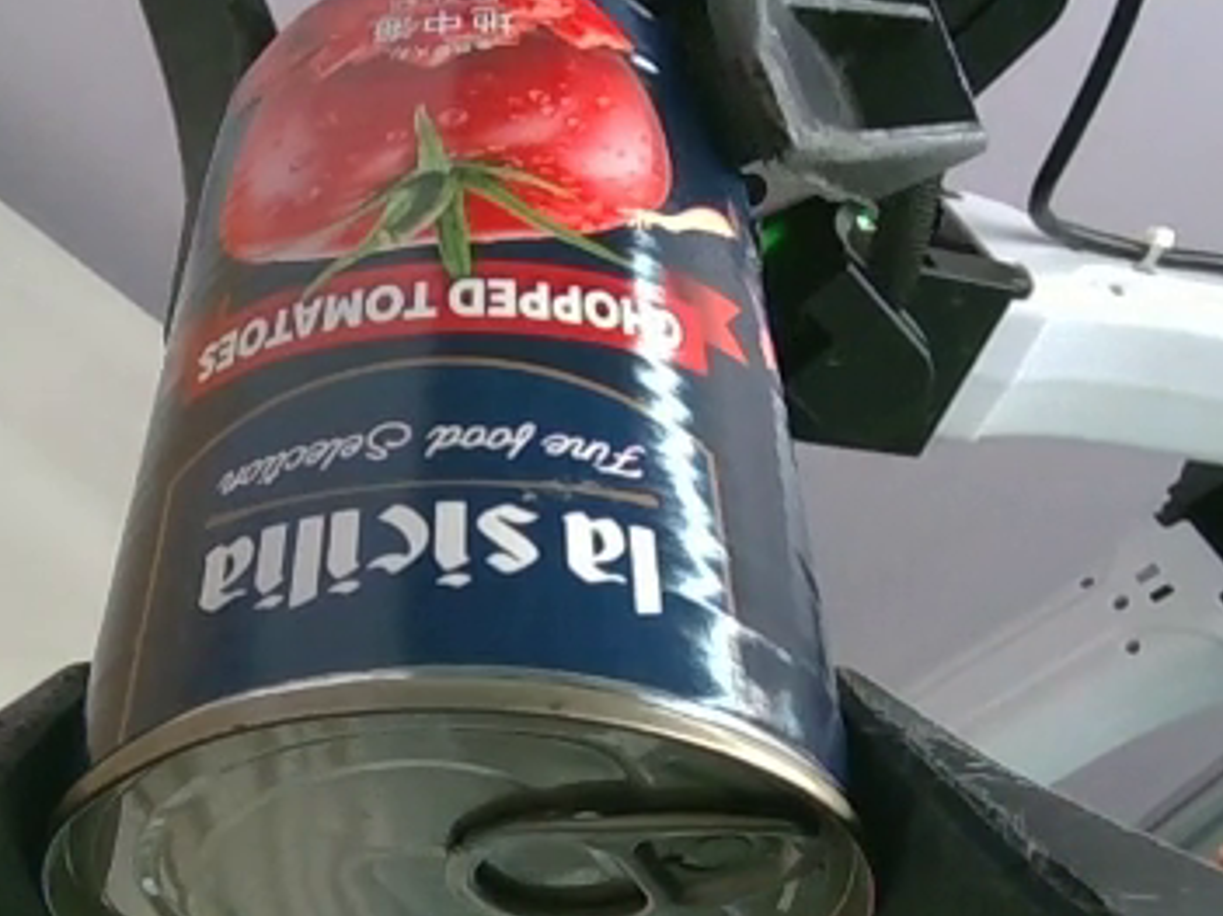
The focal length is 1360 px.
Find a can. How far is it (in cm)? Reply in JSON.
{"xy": [465, 778], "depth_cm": 10.7}
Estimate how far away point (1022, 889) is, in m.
0.09
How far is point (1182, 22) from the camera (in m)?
0.69
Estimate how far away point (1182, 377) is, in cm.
38.9
